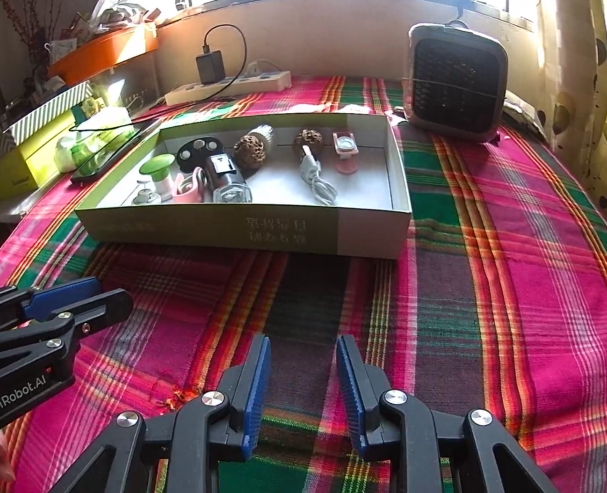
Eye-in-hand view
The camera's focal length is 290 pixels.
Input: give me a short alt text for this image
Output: Robot gripper jaws facing a shallow box of small items on a table with a colorful plaid cloth.
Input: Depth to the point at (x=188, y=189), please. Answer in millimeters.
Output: 206 mm.
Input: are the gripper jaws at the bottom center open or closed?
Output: They're open, with a clear gap between them.
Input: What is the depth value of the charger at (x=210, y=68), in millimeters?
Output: 460 mm.
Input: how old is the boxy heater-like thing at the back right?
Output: Can't tell its age from a photo.
